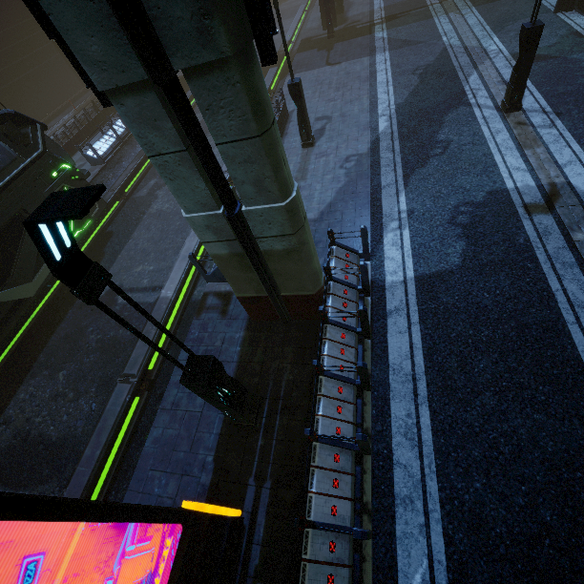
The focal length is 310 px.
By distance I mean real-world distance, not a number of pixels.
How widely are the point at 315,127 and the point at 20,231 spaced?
12.4m

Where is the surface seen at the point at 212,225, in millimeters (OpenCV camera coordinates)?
(-1443, -1208, 5538)

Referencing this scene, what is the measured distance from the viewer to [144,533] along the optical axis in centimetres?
594

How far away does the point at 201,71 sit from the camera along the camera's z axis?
3560 mm

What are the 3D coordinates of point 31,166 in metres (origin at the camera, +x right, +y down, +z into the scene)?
(-9.52, -4.59, 11.17)

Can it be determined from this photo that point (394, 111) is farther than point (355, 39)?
No

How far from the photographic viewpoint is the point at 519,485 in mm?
4948

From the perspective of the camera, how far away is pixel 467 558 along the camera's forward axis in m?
4.62

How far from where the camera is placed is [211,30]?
3186mm

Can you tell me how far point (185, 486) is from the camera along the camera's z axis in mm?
6258

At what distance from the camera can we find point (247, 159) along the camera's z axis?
441 centimetres

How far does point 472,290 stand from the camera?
7166 mm

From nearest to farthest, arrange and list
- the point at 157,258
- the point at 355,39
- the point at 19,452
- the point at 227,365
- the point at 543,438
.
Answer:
1. the point at 543,438
2. the point at 227,365
3. the point at 19,452
4. the point at 157,258
5. the point at 355,39

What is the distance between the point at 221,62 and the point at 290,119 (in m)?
13.1

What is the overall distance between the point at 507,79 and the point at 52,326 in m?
20.7

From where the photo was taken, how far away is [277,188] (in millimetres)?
4735

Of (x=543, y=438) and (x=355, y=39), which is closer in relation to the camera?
(x=543, y=438)

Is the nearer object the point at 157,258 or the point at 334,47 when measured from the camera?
the point at 157,258

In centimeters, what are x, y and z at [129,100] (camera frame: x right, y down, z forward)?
(-212, -250, 397)

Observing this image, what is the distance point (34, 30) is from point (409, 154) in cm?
3790

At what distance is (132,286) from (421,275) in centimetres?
1064

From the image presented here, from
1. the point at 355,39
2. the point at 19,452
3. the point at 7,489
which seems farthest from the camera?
the point at 355,39

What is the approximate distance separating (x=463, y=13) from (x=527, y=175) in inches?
636
